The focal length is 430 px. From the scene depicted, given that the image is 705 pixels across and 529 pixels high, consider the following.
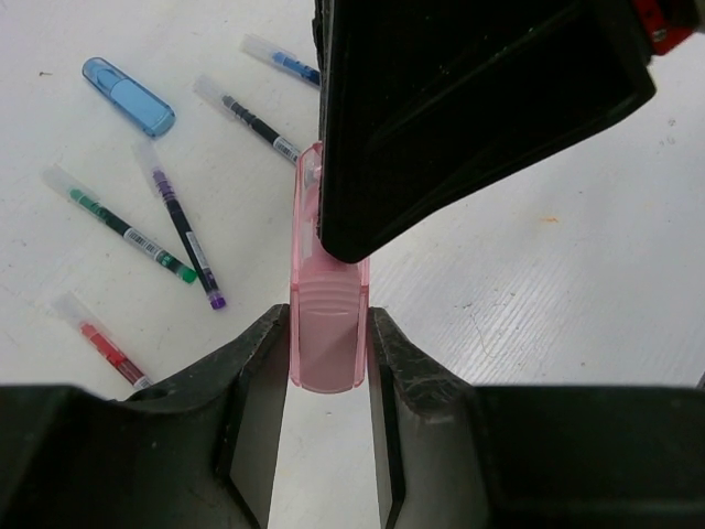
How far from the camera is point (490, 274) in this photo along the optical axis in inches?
12.06

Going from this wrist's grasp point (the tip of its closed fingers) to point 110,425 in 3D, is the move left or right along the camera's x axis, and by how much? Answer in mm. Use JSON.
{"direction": "left", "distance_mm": 18}

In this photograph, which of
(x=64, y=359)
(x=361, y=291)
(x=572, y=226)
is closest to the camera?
(x=361, y=291)

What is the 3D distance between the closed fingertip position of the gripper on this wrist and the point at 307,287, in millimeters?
20

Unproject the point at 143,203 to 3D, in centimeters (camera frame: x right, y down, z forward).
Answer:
(-14.8, -4.8, 31.8)

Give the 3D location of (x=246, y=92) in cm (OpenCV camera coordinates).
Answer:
(-7.7, -13.9, 33.8)

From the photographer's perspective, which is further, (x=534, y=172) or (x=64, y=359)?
(x=534, y=172)

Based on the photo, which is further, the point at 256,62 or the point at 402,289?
the point at 256,62

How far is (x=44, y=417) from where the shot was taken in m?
0.034

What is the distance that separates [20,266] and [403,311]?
27.6 centimetres

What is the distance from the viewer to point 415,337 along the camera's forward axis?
29.7cm

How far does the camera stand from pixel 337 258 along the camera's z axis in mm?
118

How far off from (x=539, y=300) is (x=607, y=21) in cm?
25.7

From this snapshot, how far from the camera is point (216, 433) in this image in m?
0.066

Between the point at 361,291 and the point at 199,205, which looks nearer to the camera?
the point at 361,291

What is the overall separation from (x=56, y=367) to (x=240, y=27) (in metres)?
0.294

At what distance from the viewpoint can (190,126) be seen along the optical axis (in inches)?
13.05

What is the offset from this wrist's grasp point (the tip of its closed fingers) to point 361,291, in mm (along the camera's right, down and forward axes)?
(11, -10, -14)

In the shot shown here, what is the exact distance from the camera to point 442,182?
10.3 centimetres

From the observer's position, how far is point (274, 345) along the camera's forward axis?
115 millimetres

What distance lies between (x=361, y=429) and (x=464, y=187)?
0.727 feet

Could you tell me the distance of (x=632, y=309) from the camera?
0.985ft

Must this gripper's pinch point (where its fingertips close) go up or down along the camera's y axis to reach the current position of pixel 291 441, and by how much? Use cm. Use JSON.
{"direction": "down", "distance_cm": 9.6}

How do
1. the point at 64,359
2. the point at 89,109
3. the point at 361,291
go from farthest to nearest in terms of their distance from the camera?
the point at 89,109, the point at 64,359, the point at 361,291

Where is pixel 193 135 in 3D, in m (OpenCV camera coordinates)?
(-0.116, -0.102, 0.330)

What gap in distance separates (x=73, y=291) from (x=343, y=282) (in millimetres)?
257
